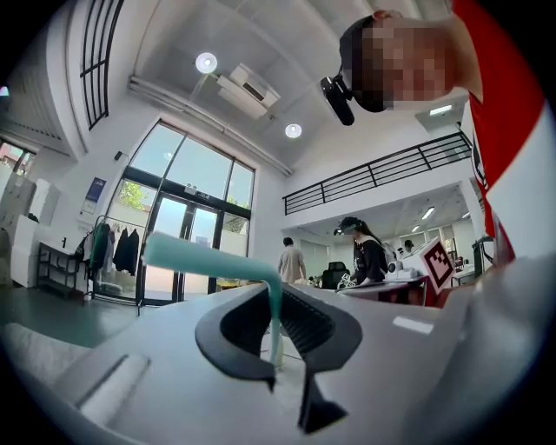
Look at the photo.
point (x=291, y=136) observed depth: 12.7 ft.
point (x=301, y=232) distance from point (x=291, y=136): 12.7 ft.
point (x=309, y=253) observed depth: 19.3 ft.
